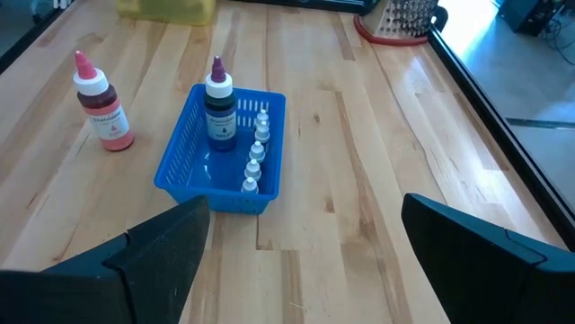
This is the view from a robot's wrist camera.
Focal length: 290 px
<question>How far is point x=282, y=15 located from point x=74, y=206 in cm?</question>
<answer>Roughly 52.7 cm.</answer>
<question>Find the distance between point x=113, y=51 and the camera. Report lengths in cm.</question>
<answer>Roughly 47.2 cm.</answer>
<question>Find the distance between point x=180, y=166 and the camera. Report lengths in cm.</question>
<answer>Roughly 30.8 cm.</answer>
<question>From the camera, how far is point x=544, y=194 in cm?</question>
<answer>Roughly 37.2 cm.</answer>
